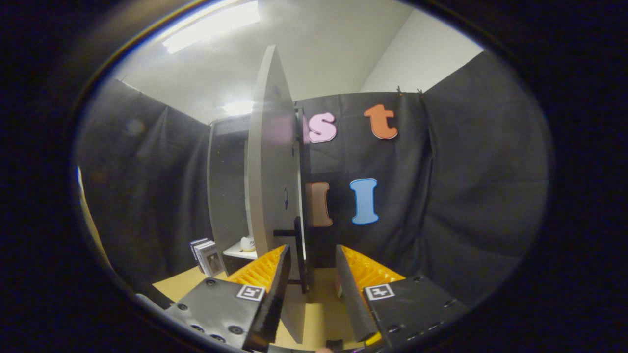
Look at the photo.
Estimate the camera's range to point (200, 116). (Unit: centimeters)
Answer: Approximately 109.9 centimeters
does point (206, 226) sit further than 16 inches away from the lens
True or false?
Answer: True
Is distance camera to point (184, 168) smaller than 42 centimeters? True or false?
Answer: False
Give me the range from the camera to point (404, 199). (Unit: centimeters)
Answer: Approximately 84.7 centimeters
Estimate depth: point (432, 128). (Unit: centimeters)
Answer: Approximately 77.5 centimeters
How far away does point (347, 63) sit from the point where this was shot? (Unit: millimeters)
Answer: Approximately 1466 millimeters
